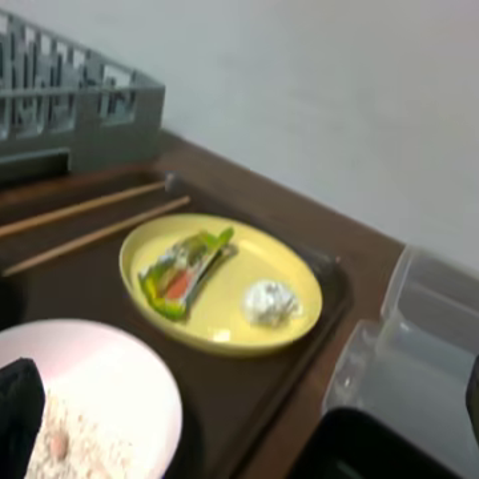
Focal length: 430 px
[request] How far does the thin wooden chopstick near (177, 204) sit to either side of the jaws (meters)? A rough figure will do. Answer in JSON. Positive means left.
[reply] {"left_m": 0.08}
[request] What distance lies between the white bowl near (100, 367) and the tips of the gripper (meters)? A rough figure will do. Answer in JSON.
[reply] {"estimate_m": 0.19}
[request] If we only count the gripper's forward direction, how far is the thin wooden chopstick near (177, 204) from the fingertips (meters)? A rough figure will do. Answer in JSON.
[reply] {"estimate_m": 0.40}
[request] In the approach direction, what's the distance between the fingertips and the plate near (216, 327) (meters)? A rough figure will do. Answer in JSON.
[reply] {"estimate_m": 0.22}
